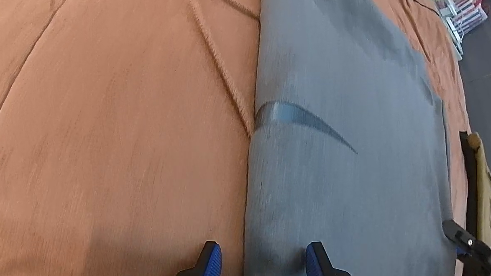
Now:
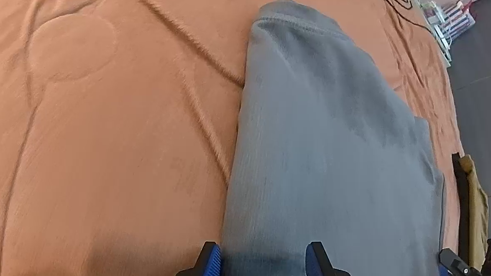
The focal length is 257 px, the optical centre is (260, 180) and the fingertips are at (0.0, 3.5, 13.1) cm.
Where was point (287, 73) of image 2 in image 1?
out of view
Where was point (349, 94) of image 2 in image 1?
[349, 15]
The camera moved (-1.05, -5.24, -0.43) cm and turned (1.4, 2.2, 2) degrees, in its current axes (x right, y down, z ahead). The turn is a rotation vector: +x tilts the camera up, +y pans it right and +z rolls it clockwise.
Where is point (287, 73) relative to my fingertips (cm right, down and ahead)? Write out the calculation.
Same point in image 1: out of view, so can't triangulate
Estimated depth ≈ 15.9 cm
Right of the camera ≈ 1.8 cm
Down from the camera ≈ -7.1 cm
Offset = (right, down, depth) − fingertips = (1.8, -7.1, 15.9) − (0.0, 3.5, 13.1) = (1.8, -10.6, 2.8) cm
Would closing now pinch that exact spot? no
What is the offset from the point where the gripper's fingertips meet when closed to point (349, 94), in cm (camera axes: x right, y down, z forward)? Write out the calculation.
Same point in image 1: (349, 15)
Lens distortion: too large to triangulate
Estimated depth ≈ 19.2 cm
Right of the camera ≈ 7.2 cm
Down from the camera ≈ -7.0 cm
Offset = (right, down, depth) − fingertips = (7.2, -7.0, 19.2) − (0.0, 3.5, 13.1) = (7.2, -10.5, 6.1) cm
Would closing now pinch that exact spot? no
